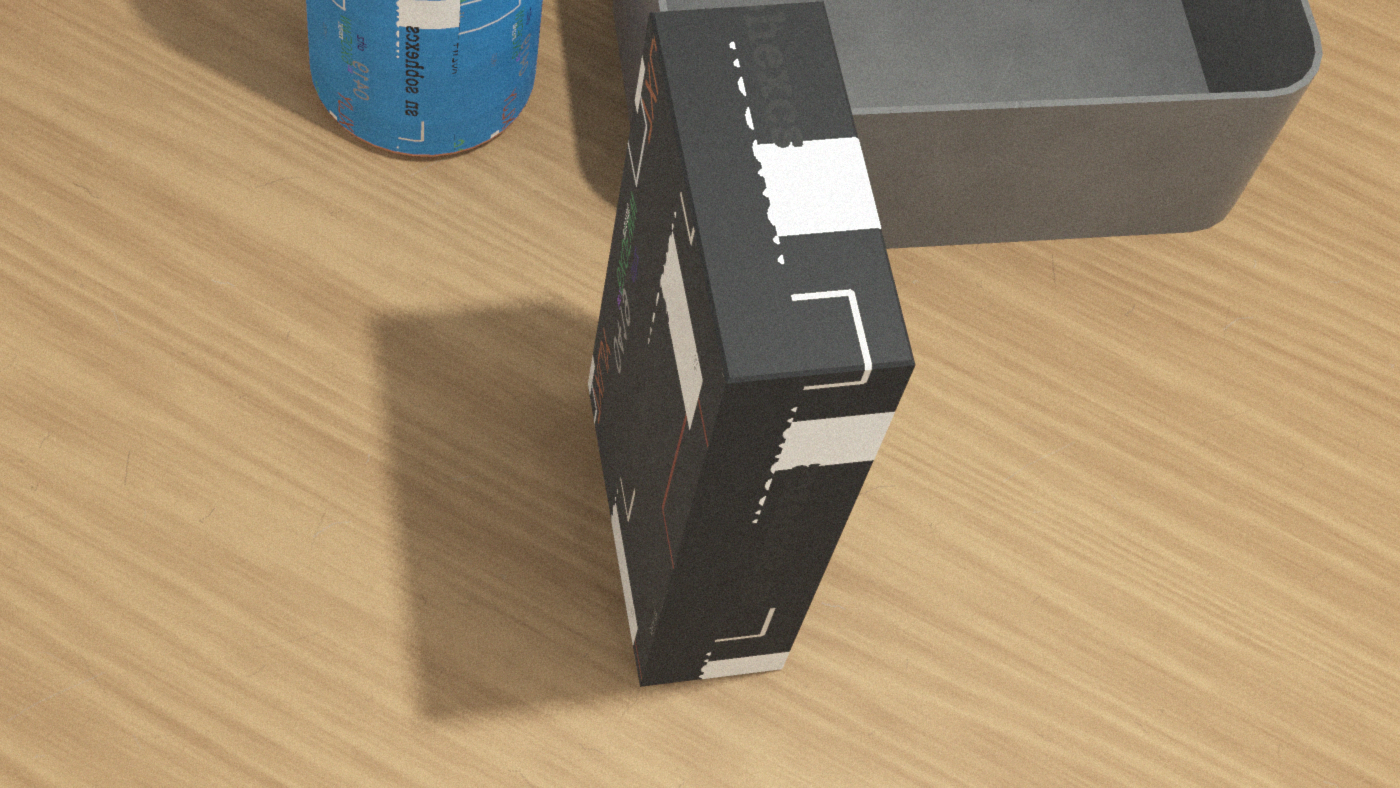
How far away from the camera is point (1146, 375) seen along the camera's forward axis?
616mm

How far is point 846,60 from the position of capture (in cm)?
65.3

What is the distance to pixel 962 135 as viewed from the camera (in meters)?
0.58

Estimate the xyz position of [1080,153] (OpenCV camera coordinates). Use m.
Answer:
(0.106, -0.067, 0.594)

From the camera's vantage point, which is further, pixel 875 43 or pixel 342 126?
pixel 875 43

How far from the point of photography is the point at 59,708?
530mm

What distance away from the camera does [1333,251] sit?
25.41 inches

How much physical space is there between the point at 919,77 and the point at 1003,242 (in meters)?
0.06

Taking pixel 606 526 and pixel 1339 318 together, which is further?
pixel 1339 318

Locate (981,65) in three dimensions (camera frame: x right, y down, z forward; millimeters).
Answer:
(87, -101, 659)

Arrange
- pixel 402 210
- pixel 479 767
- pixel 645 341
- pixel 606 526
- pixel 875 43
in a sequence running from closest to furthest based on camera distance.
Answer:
pixel 645 341 → pixel 479 767 → pixel 606 526 → pixel 402 210 → pixel 875 43

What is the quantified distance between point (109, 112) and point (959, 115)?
24.3 centimetres

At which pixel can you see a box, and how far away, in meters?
(739, 337), 0.412 meters

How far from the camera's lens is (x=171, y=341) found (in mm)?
582

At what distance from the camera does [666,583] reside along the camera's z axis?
49.6 cm

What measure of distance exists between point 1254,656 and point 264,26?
337 millimetres

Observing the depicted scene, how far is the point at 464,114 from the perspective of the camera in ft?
1.98

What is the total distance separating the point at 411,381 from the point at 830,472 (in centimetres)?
17.1
